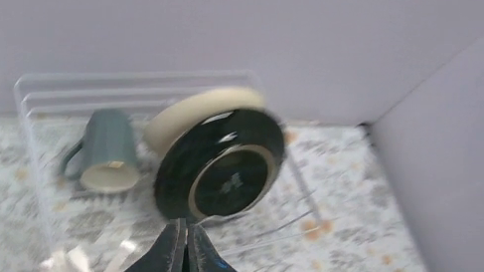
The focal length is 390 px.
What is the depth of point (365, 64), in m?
0.738
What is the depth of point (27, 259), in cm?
54.6
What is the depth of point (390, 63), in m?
0.751
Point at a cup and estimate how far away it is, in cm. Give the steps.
Pixel: (108, 170)
Opposite edges: (86, 189), (131, 125)
Span in pixels = √((131 − 86)² + (189 − 125)²) = 78 px
True span ≈ 11.5 cm
Depth = focal length × true span ÷ span in pixels = 390 × 11.5 ÷ 78 = 57.5 cm
